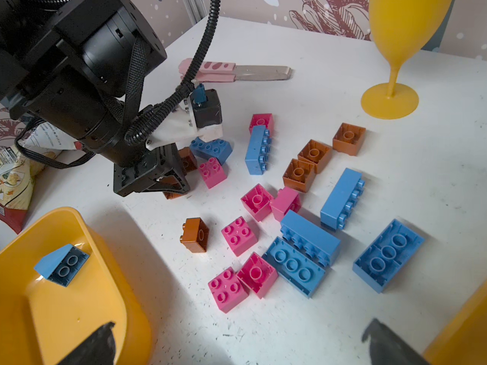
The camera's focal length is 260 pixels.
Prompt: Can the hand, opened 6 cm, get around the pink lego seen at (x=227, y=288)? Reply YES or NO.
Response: YES.

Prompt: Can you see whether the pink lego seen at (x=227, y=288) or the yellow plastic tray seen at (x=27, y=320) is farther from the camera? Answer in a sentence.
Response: That would be the yellow plastic tray.

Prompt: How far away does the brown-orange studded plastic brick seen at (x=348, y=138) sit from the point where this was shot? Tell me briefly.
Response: Depth: 34.6 cm.

